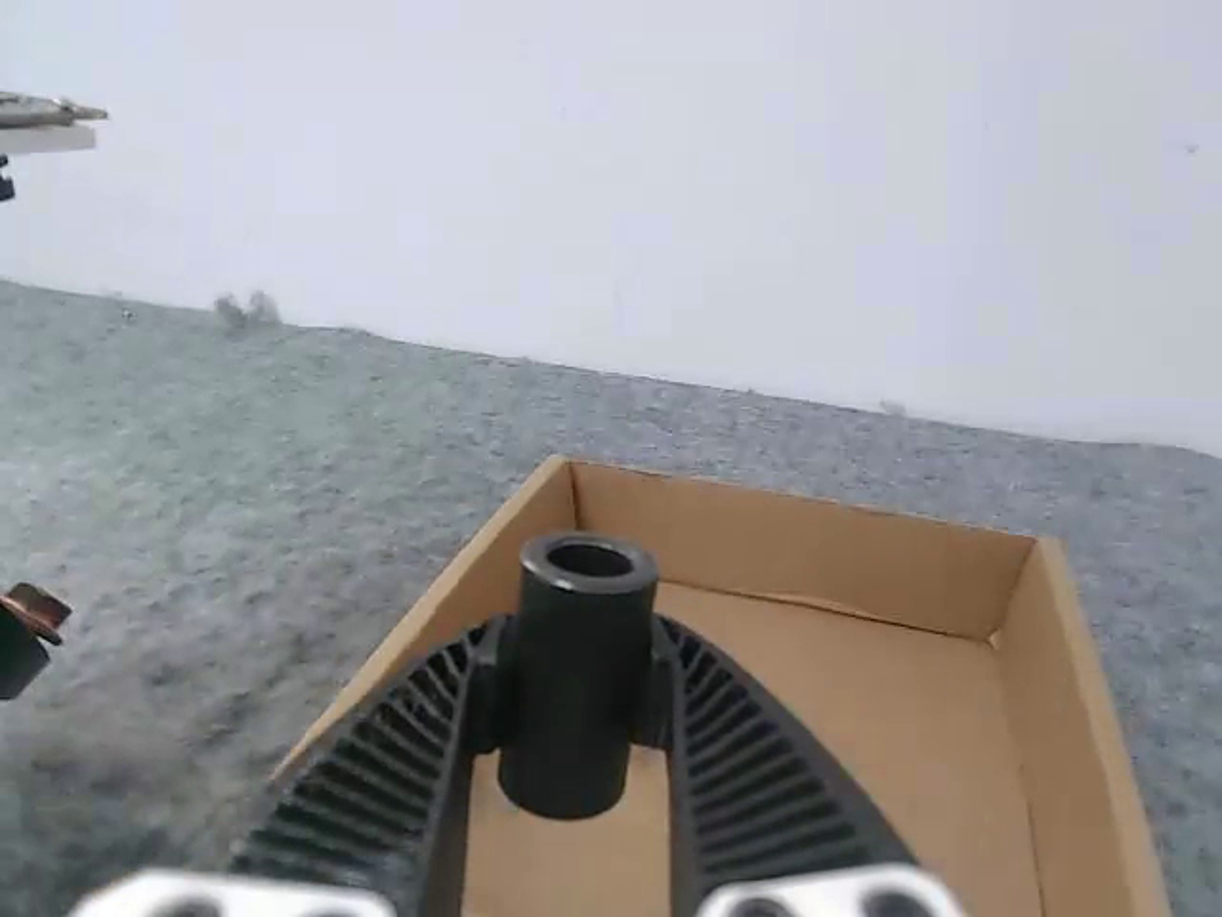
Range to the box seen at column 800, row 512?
about 26.3 cm

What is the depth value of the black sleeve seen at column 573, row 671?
about 10.8 cm

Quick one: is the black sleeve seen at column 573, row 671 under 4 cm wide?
yes

